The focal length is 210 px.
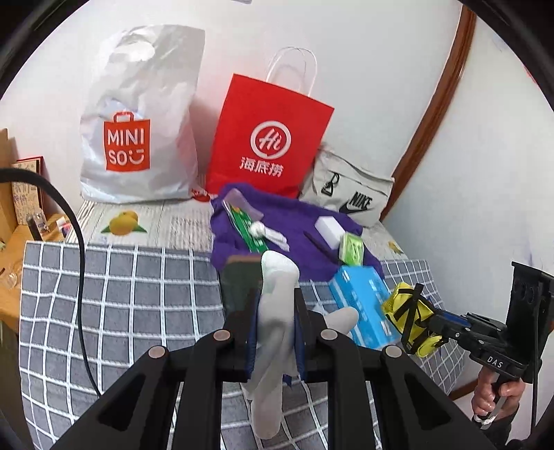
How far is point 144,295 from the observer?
239mm

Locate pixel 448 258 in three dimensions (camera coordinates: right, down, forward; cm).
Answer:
(63.9, 6.5, 58.1)

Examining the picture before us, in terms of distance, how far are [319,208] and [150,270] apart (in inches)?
16.36

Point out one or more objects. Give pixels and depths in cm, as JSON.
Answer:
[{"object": "white glove", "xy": [277, 284], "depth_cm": 10.9}, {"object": "dark green box", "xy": [239, 287], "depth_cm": 24.4}]

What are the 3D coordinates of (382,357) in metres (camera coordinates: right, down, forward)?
(0.041, 0.044, 0.064)

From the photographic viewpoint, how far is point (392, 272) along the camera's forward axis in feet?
1.613

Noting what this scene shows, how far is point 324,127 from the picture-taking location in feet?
1.353

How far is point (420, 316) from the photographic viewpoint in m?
0.195

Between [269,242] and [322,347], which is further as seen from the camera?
[269,242]

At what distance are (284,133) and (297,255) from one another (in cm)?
25.4

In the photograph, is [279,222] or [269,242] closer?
[269,242]

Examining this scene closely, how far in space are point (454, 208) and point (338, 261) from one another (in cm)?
56.4

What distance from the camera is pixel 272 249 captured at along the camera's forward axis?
39.3cm

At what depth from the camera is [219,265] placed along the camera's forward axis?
0.286 meters

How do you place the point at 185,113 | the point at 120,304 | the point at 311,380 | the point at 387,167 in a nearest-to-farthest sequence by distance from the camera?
the point at 311,380
the point at 120,304
the point at 185,113
the point at 387,167

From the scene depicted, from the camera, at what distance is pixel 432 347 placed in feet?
0.571

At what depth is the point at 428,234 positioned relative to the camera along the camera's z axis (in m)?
0.664

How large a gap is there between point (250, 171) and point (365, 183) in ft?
1.102
